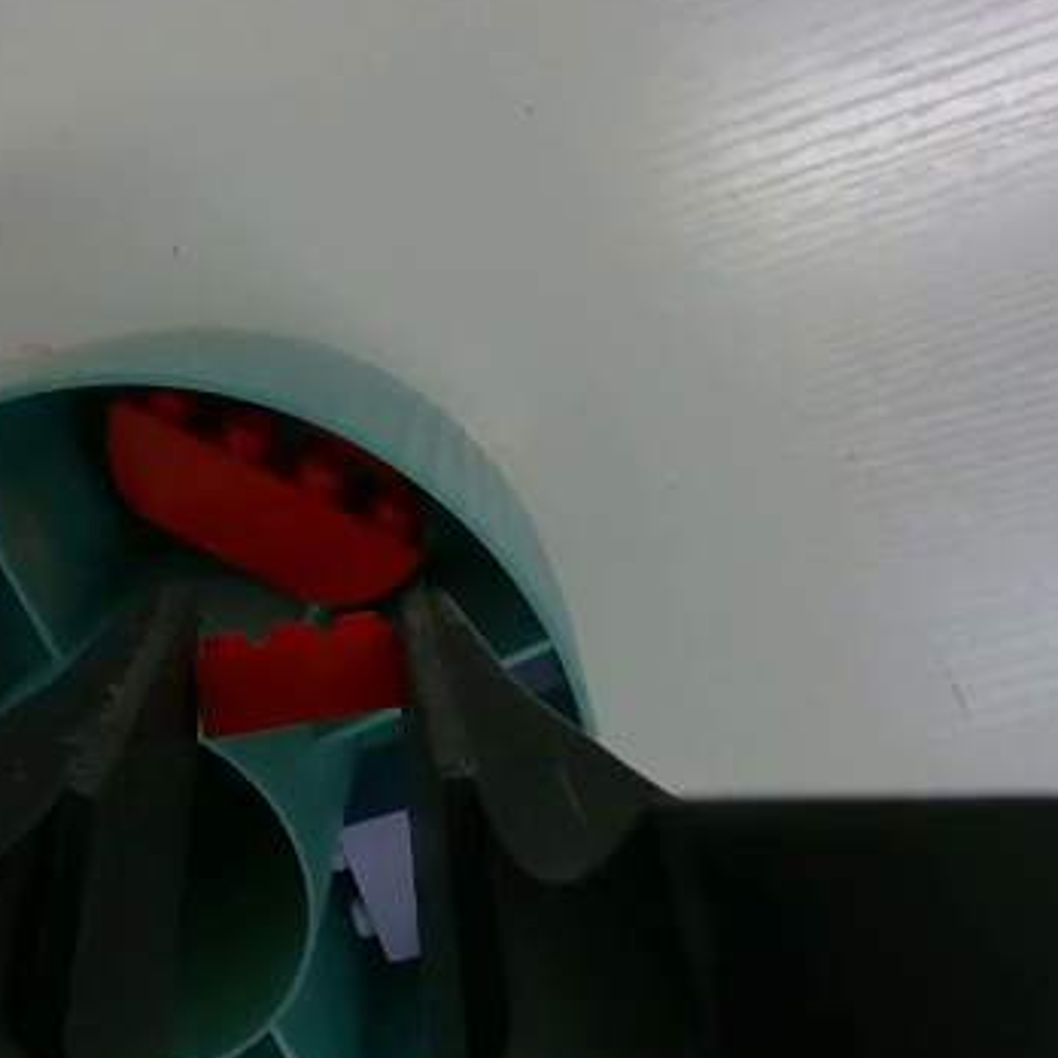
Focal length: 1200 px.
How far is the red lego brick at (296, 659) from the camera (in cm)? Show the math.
True span: about 1.1 cm
Edges: (291, 624), (307, 723)
Apparent span = sqrt((307 - 291)^2 + (723 - 624)^2) = 100 px
Distance from the camera = focal length * true span / apparent span = 1200 * 1.1 / 100 = 13.2 cm
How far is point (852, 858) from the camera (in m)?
0.032
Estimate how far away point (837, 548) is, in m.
0.269
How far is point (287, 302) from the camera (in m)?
0.269
